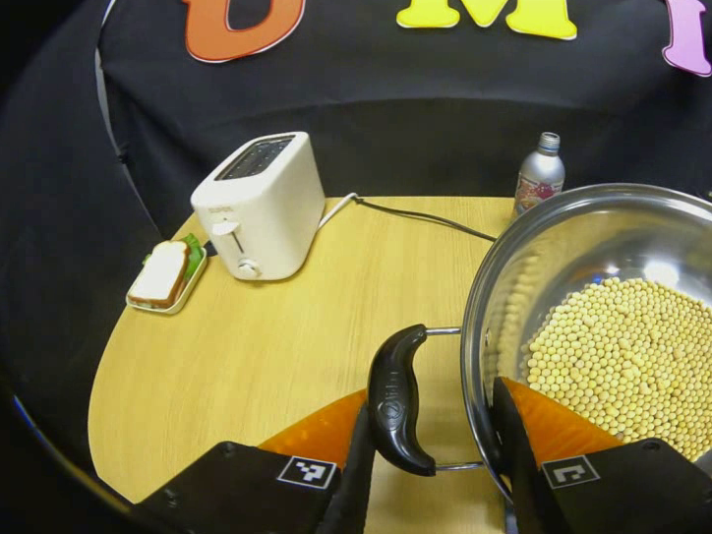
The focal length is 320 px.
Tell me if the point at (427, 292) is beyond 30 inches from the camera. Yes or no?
No.

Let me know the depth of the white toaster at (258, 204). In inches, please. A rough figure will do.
14 inches.

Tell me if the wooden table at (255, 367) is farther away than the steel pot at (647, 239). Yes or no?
Yes.

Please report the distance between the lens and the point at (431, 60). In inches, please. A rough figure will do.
17 inches.

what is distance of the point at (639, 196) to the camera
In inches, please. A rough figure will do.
6 inches.

